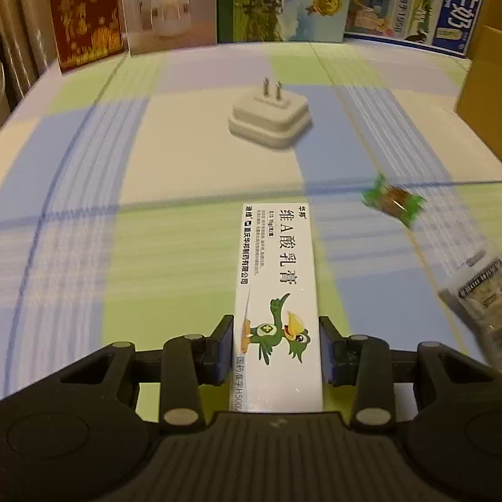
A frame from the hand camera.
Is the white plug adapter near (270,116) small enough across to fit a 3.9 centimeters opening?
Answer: no
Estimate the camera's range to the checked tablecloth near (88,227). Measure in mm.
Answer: Estimated at 216 millimeters.
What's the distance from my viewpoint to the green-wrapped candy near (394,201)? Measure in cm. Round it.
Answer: Roughly 24 centimeters.
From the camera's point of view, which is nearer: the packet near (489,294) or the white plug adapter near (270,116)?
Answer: It's the packet.
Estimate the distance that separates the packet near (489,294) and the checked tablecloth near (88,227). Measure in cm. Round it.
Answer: Estimated: 28 centimeters.
